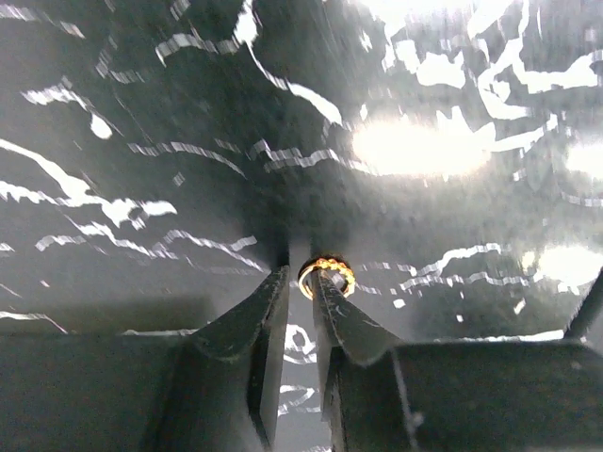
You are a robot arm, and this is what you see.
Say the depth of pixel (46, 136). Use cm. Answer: 12.2 cm
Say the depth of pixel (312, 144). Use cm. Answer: 12.5 cm
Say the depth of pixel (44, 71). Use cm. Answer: 11.2 cm
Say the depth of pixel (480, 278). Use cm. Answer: 15.4 cm
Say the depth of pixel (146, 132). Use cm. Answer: 12.2 cm
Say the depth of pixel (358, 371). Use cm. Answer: 4.6 cm
